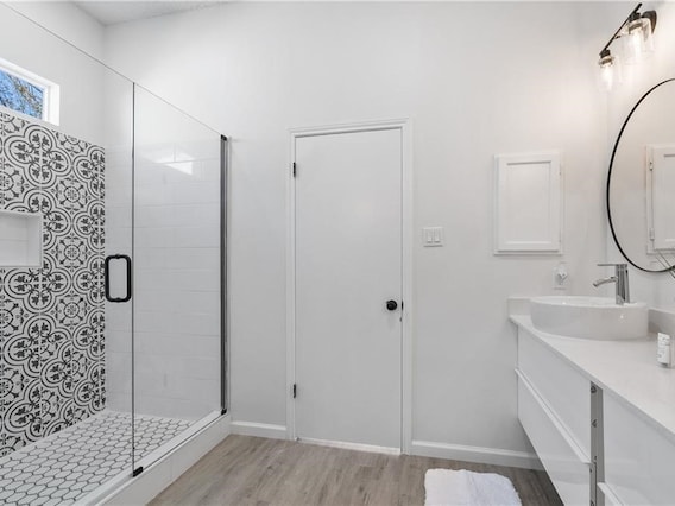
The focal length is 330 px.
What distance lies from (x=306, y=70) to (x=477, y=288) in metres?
1.75

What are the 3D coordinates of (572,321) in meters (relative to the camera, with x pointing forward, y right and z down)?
(1.34, 0.97, 0.28)

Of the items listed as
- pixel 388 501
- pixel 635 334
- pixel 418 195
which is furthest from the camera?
pixel 418 195

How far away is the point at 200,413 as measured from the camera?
2.21 meters

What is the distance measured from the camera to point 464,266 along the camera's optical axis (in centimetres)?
194

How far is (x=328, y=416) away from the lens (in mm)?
2116

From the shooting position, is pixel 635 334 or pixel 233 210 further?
pixel 233 210

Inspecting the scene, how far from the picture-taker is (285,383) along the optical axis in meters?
2.20

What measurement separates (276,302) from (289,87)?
1.42 meters

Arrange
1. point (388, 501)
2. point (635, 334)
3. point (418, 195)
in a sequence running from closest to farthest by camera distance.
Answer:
point (635, 334), point (388, 501), point (418, 195)

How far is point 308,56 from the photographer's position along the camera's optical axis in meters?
2.20

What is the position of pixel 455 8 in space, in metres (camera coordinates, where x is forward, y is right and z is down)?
(1.97, 0.71, -1.46)

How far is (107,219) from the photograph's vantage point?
2158mm

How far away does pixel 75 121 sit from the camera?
7.44ft

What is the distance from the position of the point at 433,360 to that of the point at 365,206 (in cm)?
101

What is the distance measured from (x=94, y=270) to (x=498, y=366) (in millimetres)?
2522

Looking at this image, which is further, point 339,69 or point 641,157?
point 339,69

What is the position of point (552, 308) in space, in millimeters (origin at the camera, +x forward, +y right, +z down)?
(1412, 933, 239)

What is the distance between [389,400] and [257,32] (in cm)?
255

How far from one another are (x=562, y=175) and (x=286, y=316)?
1.84 m

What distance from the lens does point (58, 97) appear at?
2200 mm

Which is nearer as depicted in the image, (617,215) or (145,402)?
(617,215)

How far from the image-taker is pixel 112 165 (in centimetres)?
220
